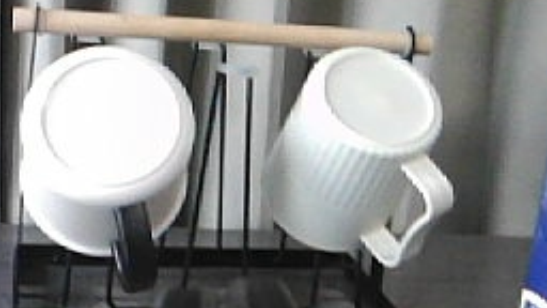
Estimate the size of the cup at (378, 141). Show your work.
Physical span ≈ 11.3 cm
Edge pixels: (325, 249), (415, 69)
Apparent span = sqrt((415 - 325)^2 + (249 - 69)^2) = 201 px
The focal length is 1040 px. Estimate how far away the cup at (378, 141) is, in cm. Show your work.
Distance from the camera = focal length * physical span / apparent span = 1040 * 11.3 / 201 = 58.5 cm
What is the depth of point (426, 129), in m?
0.547
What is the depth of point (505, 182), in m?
0.839
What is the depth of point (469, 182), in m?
0.853
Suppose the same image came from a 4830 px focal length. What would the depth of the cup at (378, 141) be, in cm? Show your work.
Distance from the camera = focal length * physical span / apparent span = 4830 * 11.3 / 201 = 271.5 cm
